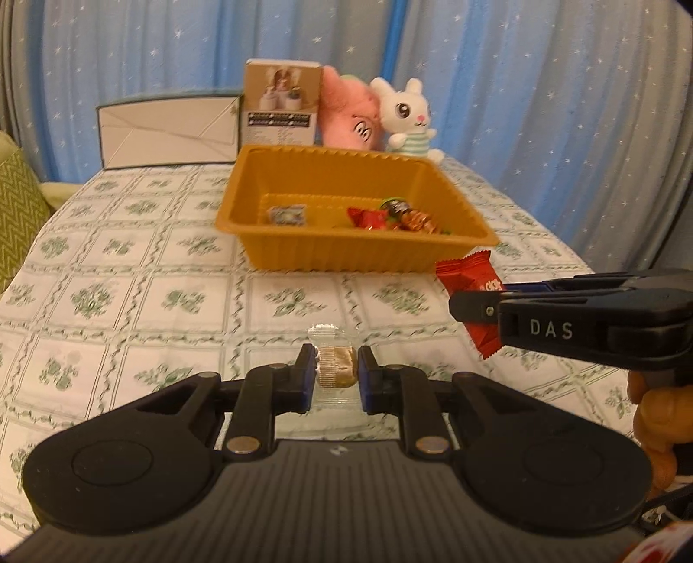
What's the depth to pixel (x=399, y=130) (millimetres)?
Pixel (x=399, y=130) sits about 553 millimetres away.

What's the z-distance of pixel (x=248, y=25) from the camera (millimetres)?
Pixel (x=248, y=25) sits about 652 millimetres away.

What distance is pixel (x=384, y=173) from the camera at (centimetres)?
The camera is 44.5 centimetres from pixel (x=384, y=173).

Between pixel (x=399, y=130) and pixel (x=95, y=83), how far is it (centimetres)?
Just about 99.0 centimetres.

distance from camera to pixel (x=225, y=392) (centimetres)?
8.7 centimetres from the camera.

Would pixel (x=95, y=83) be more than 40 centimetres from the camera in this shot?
yes

